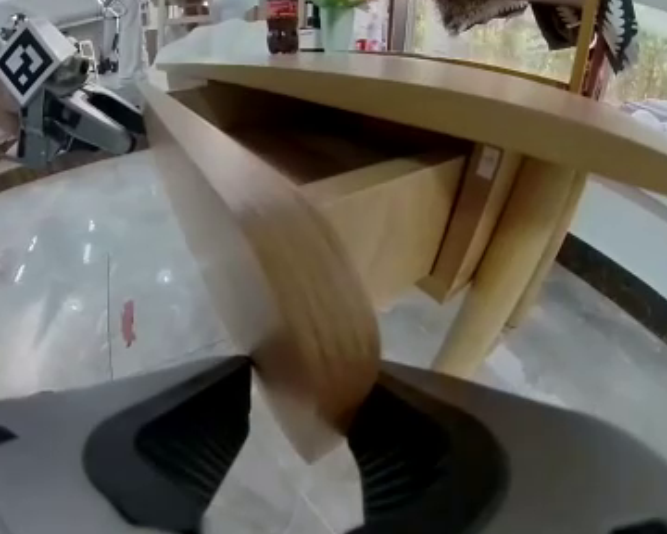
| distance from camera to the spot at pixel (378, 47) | 97.9 cm |
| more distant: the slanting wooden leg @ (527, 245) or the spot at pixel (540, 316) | the spot at pixel (540, 316) |
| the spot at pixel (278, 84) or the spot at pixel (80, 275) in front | the spot at pixel (278, 84) |
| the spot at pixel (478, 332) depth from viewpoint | 20.1 cm |
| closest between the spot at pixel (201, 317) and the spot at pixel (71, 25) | the spot at pixel (201, 317) |
